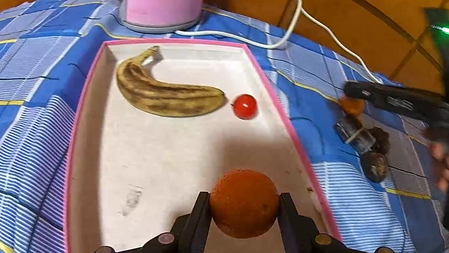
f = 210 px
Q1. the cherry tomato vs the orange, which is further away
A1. the cherry tomato

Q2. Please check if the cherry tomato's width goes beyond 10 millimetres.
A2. yes

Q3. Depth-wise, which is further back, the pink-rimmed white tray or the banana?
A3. the pink-rimmed white tray

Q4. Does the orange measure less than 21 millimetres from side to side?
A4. no

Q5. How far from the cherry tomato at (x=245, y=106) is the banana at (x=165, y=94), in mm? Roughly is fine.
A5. about 77 millimetres

